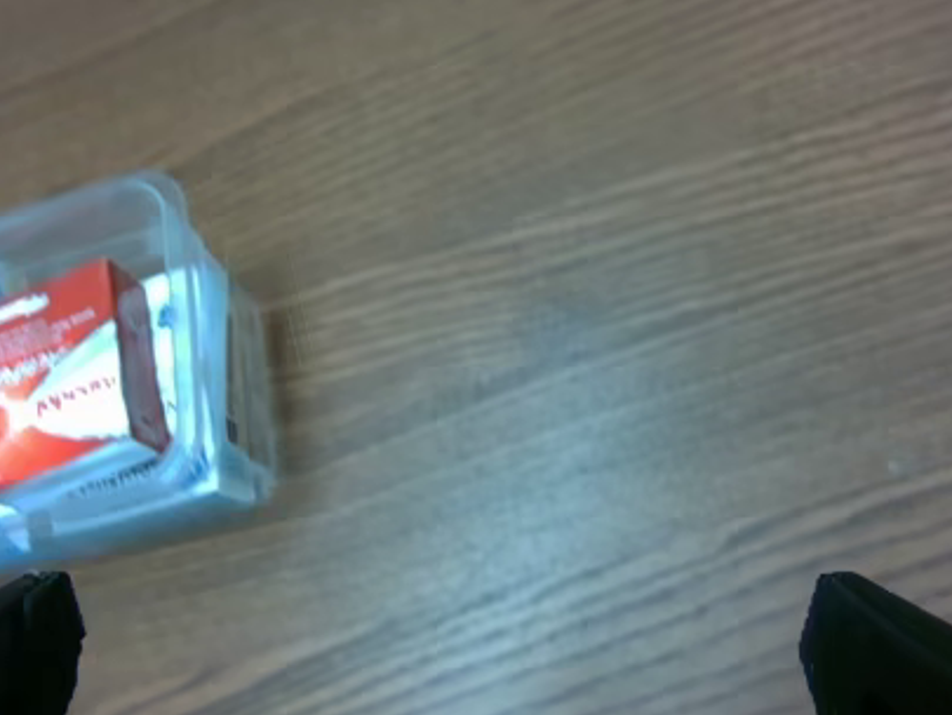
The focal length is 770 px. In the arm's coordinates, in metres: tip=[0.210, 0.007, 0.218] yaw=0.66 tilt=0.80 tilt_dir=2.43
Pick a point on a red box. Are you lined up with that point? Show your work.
Red box: pixel (69, 412)
Spot straight below the gripper: (548, 614)
Offset right in the picture ~ -0.182 m
Offset up in the picture ~ 0.074 m
Picture right, in the arm's axes = (cos(yaw), sin(yaw)) = (cos(0.66), sin(0.66)) = (0.790, 0.613)
Picture up, in the arm's axes = (-sin(yaw), cos(yaw)) = (-0.613, 0.790)
Move = offset right * picture right + offset up * picture up = -0.182 * (0.790, 0.613) + 0.074 * (-0.613, 0.790) = (-0.189, -0.053) m
New position = tip + move = (0.210, 0.007) + (-0.189, -0.053) = (0.021, -0.046) m
Distance to move = sqrt((-0.189)**2 + (-0.053)**2) = 0.196 m
Lined up (within 0.02 m)? 0.196 >= 0.02, so no
